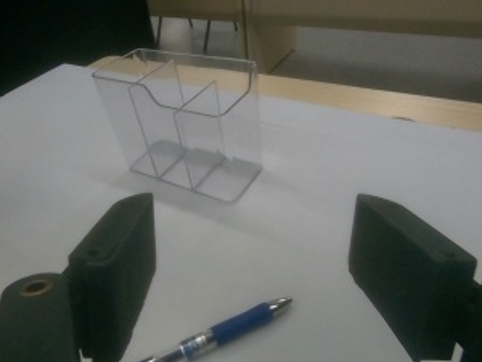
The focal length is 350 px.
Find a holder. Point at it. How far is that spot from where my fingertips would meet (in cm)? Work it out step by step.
Where the fingertips would meet: pixel (248, 213), depth: about 11.2 cm
Holder: pixel (211, 143), depth: about 26.4 cm
Ahead = object depth - fingertip depth = 26.4 - 11.2 = 15.2 cm
Right of the fingertips: about -1.6 cm
Down from the fingertips: about -4.4 cm
Straight-line distance = sqrt(ahead^2 + right^2 + down^2) = sqrt(15.2^2 + (-1.6)^2 + (-4.4)^2) = 15.9 cm
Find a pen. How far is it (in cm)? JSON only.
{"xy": [166, 361], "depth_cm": 20.2}
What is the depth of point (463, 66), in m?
1.891
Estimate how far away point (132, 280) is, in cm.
7.9
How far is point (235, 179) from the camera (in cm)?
28.7
